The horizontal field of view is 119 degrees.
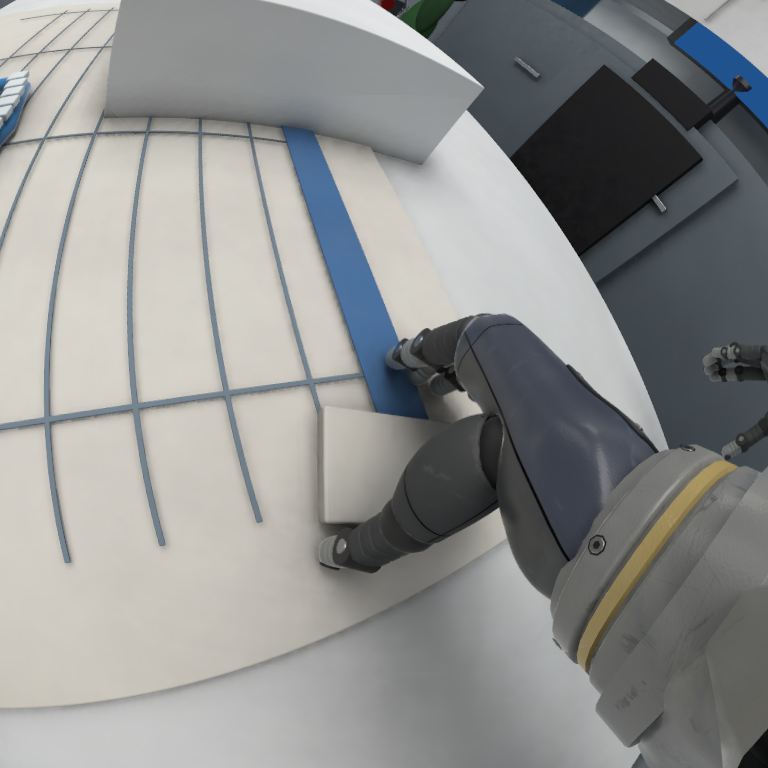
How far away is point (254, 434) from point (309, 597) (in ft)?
0.28

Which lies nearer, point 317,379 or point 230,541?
point 230,541

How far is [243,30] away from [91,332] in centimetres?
25.8

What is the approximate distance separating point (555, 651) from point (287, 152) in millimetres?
473

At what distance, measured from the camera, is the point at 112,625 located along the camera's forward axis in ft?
0.33

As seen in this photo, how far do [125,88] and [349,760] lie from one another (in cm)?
48.5

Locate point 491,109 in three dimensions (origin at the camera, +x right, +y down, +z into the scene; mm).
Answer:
(482, -1231, 1283)

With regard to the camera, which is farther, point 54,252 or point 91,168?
point 91,168

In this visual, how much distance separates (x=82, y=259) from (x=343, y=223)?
0.615ft

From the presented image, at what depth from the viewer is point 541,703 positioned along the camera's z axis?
0.18 meters

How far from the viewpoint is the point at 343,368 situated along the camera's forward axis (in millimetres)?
215

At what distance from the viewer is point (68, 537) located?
0.351 ft

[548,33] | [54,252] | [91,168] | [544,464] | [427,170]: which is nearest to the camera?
[544,464]

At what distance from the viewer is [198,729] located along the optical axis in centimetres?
9.9

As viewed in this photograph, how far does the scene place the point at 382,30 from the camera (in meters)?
0.24

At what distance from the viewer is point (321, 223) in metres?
0.25

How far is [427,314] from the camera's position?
273mm

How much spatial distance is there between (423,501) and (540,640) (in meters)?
0.21

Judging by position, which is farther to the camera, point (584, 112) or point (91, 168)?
point (584, 112)

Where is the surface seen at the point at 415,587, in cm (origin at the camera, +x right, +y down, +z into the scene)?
(1.7, 11.1, 17.9)

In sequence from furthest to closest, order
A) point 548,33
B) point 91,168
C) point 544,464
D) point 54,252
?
point 548,33
point 91,168
point 54,252
point 544,464

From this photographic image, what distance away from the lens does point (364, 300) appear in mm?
241

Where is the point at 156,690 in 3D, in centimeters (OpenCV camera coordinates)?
(-9.8, 13.2, 9.7)
